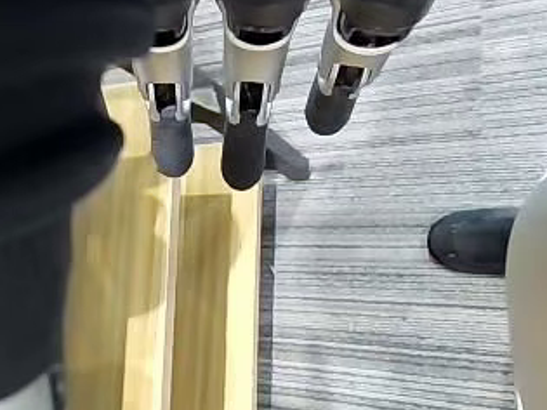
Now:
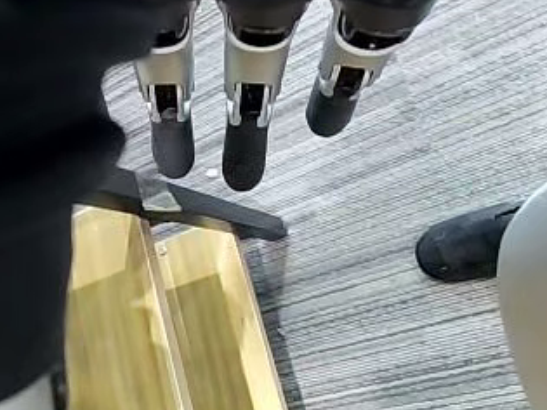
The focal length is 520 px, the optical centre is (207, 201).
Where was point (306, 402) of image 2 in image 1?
[275, 340]
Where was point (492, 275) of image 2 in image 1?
[497, 271]
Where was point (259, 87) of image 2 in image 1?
on the gripper
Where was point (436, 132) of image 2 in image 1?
[493, 119]
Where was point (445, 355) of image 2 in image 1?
[421, 335]
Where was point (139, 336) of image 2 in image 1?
[143, 224]
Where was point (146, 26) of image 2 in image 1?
on the gripper
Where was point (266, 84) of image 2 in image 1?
on the gripper
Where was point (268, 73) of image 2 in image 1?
on the gripper
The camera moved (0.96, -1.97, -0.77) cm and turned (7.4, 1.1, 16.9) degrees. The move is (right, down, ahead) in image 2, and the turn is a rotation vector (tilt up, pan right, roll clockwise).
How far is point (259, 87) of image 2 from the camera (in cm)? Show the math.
Same point in image 1: it moves with the camera, so can't triangulate
Estimated depth ≈ 15.7 cm
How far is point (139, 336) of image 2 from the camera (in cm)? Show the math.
Same point in image 1: (143, 224)
Lens distortion: small
With the camera's turn undone = (143, 224) rotated by (-7.4, -1.1, -16.9) degrees = (151, 311)
Parallax in y = 311 − 336 = -25 px
Pixels from centre = 311 − 201 = 110 px
Depth = (focal length × move down − pixels from centre × move ahead) / parallax = (520 × (-1.97) − 110 × (-0.77)) / (-25) = (-1024.4 − (-84.7)) / (-25) = -939.7 / (-25) = 37.6 cm
